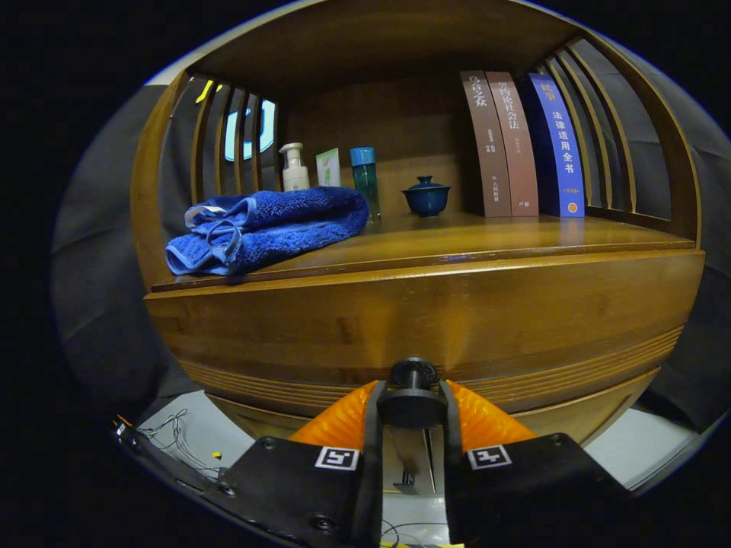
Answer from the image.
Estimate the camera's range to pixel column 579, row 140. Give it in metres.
0.204 m.

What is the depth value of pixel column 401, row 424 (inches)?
3.9 in.

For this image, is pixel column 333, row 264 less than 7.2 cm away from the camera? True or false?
False.

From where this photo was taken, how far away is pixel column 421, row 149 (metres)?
0.400 m.

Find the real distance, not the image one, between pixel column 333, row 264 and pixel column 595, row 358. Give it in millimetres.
186 mm.

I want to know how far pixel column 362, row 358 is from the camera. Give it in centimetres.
13.7 cm.

